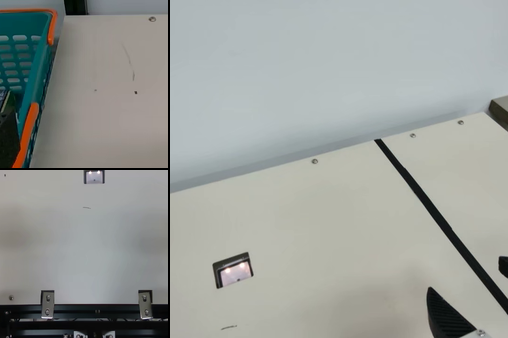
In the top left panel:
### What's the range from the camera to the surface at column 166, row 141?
roughly 35.7 cm

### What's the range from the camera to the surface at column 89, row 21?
roughly 59.5 cm

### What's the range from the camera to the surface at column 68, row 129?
roughly 39.0 cm

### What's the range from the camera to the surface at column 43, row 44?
roughly 41.7 cm

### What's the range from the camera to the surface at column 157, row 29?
roughly 55.1 cm

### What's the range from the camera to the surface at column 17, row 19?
roughly 54.5 cm

